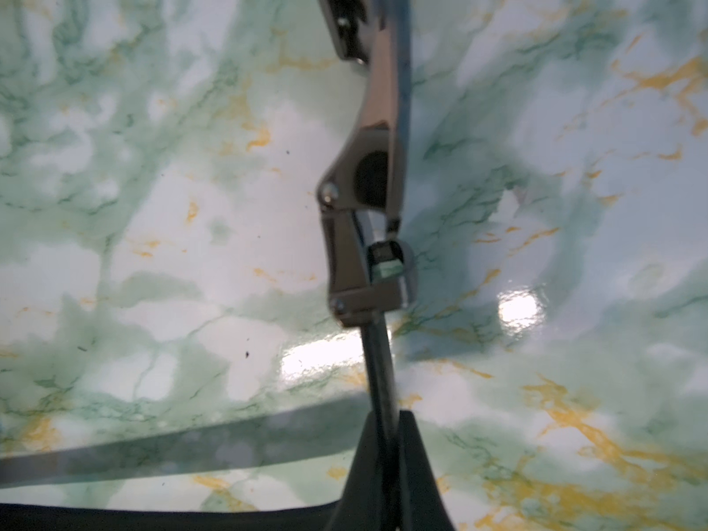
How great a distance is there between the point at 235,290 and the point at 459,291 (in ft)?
0.28

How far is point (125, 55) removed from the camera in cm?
10.4

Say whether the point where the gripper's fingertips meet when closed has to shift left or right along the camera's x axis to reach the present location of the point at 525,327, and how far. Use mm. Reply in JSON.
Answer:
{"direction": "right", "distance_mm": 51}

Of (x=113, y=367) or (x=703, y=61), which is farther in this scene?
(x=113, y=367)

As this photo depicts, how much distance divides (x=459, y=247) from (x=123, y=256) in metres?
0.13

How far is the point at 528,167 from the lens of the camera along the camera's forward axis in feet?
0.28

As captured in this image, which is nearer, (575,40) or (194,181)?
(575,40)

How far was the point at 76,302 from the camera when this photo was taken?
143 mm

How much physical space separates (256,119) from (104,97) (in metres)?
0.06

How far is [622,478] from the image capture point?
0.11m

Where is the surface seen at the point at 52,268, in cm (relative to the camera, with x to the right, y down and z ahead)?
(-12.7, 0.1, 14.0)

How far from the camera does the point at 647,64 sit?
72 millimetres

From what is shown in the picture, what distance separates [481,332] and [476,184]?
0.05m

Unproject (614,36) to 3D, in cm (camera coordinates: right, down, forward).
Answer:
(7.0, -5.7, 7.2)

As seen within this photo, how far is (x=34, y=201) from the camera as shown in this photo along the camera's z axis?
0.13 meters

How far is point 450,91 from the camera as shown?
0.08 m

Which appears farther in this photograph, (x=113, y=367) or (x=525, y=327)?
(x=113, y=367)

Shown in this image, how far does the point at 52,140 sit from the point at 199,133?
6.0 centimetres

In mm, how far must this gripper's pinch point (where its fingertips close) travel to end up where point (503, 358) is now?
50

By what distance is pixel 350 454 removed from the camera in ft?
0.44

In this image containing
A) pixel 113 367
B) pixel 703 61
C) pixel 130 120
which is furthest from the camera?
pixel 113 367

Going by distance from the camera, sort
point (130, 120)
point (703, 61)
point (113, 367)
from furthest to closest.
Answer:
point (113, 367), point (130, 120), point (703, 61)

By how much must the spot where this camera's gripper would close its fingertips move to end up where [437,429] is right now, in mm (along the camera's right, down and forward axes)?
(25, 14, 25)

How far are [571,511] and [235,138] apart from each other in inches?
7.49

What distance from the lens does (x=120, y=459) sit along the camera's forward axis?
0.17 meters

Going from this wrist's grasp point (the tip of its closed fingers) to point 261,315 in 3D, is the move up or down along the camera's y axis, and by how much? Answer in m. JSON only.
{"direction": "up", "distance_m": 0.031}

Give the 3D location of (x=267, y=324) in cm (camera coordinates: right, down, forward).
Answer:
(-3.4, 2.2, 12.4)
